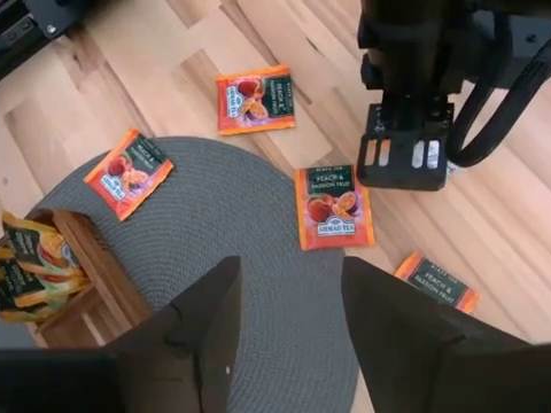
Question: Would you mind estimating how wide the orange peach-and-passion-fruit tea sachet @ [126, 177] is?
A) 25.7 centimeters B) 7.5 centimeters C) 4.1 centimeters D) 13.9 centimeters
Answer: B)

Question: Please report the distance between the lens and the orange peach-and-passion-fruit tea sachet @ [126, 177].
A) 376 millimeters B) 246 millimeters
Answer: A)

